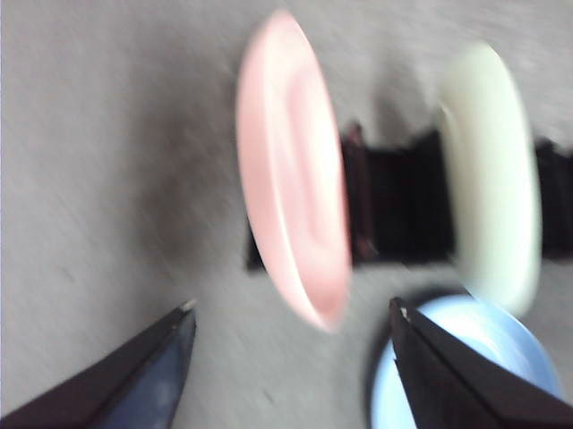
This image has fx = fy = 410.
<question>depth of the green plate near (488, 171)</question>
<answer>about 246 millimeters</answer>
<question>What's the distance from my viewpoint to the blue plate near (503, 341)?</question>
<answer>about 394 millimeters</answer>
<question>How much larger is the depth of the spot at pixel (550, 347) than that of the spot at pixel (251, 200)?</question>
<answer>about 216 millimeters</answer>
